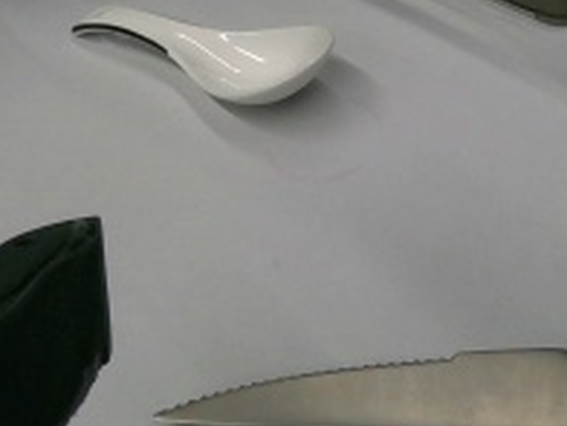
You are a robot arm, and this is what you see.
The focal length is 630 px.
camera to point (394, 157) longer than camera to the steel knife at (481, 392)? Yes
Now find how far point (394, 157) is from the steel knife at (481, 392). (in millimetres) 80 mm
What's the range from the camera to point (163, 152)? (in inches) 8.6 in
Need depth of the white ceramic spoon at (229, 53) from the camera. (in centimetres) 22.8 cm
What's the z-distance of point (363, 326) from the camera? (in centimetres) 16.0 cm
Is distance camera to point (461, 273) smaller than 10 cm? No
